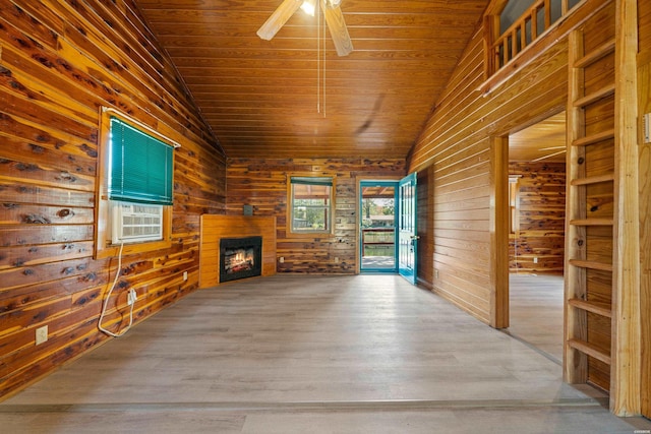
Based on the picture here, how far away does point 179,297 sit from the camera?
370cm

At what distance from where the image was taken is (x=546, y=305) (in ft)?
11.8

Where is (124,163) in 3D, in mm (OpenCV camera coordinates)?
(-1954, -524, 2584)

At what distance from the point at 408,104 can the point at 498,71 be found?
1.62 metres

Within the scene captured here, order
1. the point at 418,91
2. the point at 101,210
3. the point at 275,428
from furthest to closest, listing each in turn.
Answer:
1. the point at 418,91
2. the point at 101,210
3. the point at 275,428

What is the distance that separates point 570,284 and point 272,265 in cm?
458

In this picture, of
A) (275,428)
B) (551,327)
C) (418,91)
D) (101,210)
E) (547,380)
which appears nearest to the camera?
(275,428)

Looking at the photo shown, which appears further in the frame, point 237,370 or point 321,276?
point 321,276

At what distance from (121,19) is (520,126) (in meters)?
3.98

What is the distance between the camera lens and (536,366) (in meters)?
2.07

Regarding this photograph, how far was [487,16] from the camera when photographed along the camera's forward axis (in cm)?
291

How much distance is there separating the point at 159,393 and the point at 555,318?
3987mm

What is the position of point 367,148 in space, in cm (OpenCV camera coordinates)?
(84, -136, 531)

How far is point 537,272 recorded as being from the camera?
19.0ft

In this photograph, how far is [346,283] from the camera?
15.7 ft

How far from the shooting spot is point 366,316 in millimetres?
3092

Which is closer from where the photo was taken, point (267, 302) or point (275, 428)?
point (275, 428)

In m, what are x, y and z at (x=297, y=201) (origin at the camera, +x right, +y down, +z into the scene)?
(-0.61, -0.33, 5.81)

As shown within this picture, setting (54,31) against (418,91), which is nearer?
(54,31)

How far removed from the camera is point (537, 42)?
2227 mm

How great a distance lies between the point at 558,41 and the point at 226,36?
3.32 m

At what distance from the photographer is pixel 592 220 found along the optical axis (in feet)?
5.59

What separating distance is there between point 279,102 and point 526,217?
19.0 ft
